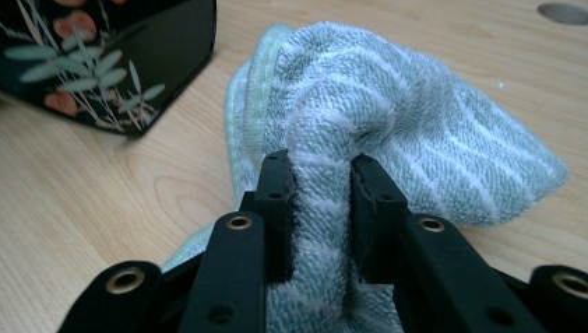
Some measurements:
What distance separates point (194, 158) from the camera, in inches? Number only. 7.4
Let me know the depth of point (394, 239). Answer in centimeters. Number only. 7.8
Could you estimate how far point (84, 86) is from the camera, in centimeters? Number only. 15.7
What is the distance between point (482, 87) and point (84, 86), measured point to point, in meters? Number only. 0.261
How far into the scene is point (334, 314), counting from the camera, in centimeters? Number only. 8.7
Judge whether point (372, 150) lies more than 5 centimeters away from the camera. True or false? True
